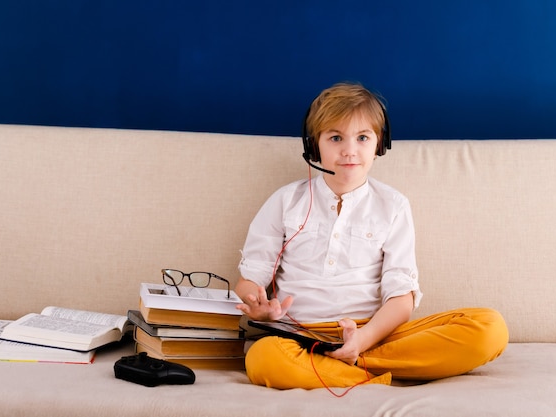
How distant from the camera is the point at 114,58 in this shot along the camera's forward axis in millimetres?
2851

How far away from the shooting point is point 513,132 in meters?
2.77

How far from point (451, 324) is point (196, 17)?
4.98ft

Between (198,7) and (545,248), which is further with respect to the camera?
(198,7)

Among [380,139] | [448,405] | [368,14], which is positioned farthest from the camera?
[368,14]

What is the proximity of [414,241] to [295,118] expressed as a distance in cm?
78

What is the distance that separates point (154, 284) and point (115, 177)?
0.46m

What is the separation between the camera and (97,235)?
2357 millimetres

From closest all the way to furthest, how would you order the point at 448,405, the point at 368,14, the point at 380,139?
1. the point at 448,405
2. the point at 380,139
3. the point at 368,14

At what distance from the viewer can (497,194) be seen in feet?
7.66

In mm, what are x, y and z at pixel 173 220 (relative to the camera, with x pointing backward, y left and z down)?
(-2362, 311, 36)

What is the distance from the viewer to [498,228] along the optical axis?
2308mm

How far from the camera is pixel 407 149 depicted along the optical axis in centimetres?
241

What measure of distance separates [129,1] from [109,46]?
0.17m

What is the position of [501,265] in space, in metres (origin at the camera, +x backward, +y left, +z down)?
(-2.28, -0.64, 0.16)

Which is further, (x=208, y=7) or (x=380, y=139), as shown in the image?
(x=208, y=7)

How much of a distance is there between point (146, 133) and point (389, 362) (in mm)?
1077

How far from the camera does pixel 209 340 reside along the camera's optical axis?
1949 millimetres

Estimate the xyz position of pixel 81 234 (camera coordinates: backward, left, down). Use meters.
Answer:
(-2.36, 0.58, 0.08)

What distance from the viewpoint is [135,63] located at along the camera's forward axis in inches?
112

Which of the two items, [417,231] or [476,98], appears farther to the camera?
[476,98]

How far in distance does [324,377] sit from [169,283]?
0.55m

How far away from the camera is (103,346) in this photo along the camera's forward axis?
208 centimetres
